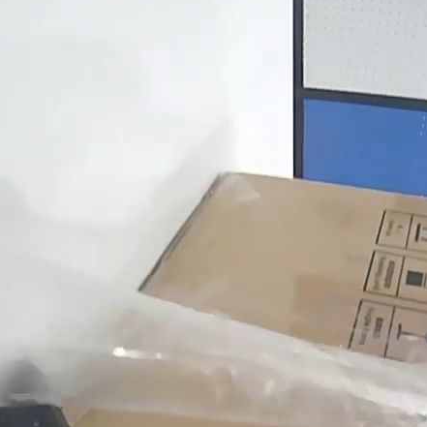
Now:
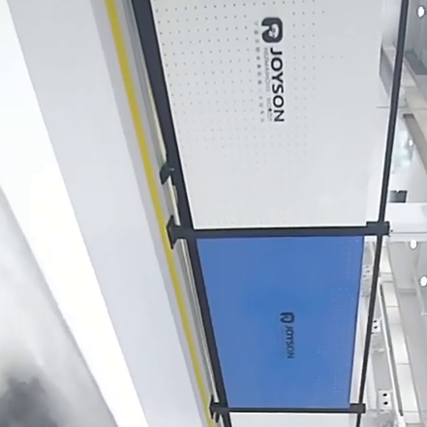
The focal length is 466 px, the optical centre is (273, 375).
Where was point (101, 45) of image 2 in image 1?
out of view
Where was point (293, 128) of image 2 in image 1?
out of view
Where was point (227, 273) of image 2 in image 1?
[331, 144]
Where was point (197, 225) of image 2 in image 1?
[308, 82]
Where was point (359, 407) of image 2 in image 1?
out of view
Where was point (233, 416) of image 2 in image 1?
hidden
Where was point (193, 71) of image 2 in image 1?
out of view
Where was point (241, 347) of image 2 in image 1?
hidden
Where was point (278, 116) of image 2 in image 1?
out of view
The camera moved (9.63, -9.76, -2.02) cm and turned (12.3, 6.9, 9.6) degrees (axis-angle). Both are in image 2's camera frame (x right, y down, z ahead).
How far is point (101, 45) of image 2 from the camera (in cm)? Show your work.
In image 1: out of view, so can't triangulate
Depth by eye ≈ 166.1 cm
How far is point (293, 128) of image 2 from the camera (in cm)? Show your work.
In image 1: out of view, so can't triangulate
Depth by eye ≈ 213.5 cm
